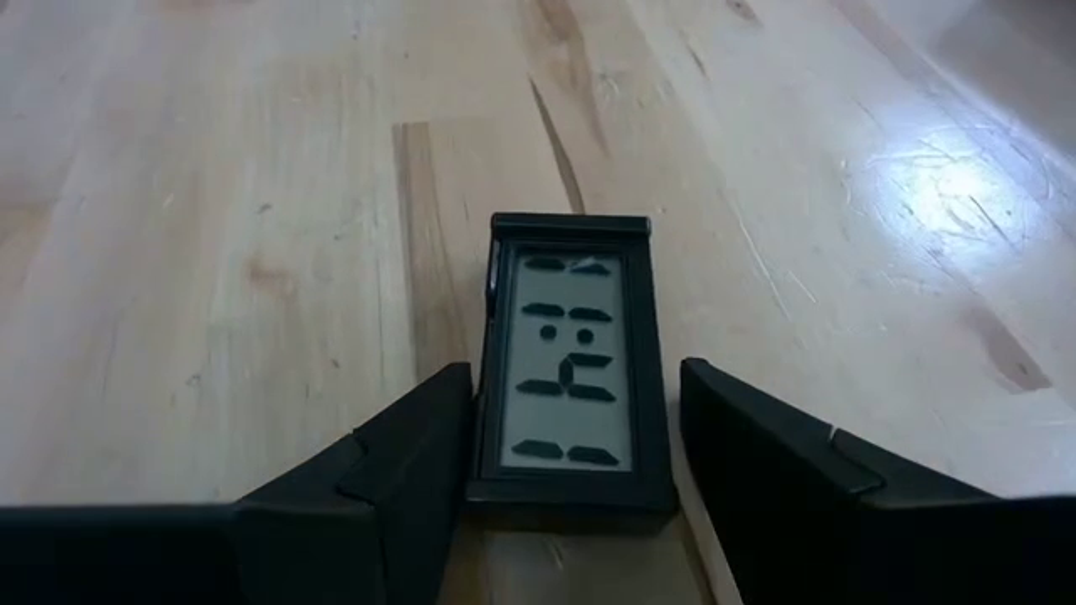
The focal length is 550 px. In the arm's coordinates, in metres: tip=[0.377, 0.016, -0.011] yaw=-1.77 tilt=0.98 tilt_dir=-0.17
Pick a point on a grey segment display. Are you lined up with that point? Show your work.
Grey segment display: pixel (570, 360)
Where the gripper would land, going straight down: (588, 394)
Error right in the image: about -0.004 m
Error up in the image: about 0.004 m
Image right, in the arm's axes = (cos(yaw), sin(yaw)) = (cos(-1.77), sin(-1.77)) = (-0.198, -0.980)
Image up, in the arm's axes = (-sin(yaw), cos(yaw)) = (0.980, -0.198)
Move = error right * image right + error up * image up = -0.004 * (-0.198, -0.980) + 0.004 * (0.980, -0.198) = (0.005, 0.003) m
Goal = tip + move = (0.377, 0.016) + (0.005, 0.003) = (0.382, 0.019) m
Distance to move = sqrt(0.005^2 + 0.003^2) = 0.006 m
Lined up (within 0.02 m)? 0.006 < 0.02, so yes
